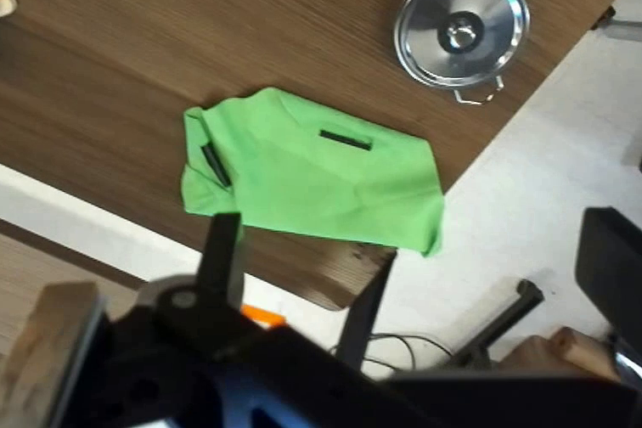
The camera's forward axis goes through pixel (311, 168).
In inches, what is the displacement from the camera's optical center to the lid? Use the axes x right, y up, z backward.

[4.6, 4.4, -18.5]

